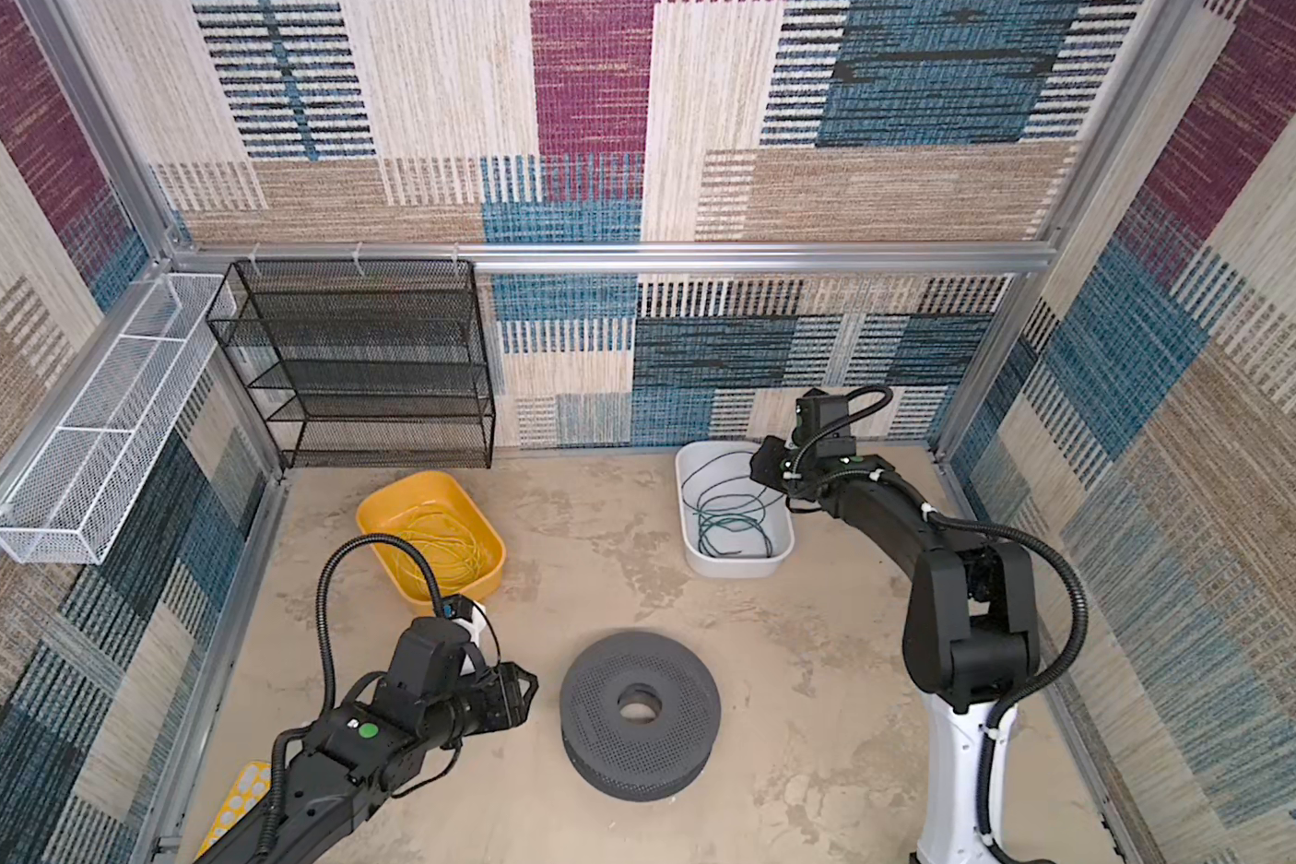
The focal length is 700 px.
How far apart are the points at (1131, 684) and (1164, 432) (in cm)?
30.8
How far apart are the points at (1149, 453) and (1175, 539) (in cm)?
10.6
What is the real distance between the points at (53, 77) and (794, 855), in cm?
120.6
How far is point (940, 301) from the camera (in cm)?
107.3
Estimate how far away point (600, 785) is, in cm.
86.0
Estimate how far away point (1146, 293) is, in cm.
82.8
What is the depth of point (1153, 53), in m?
0.791
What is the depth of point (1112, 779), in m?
0.900
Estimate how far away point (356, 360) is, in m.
1.121
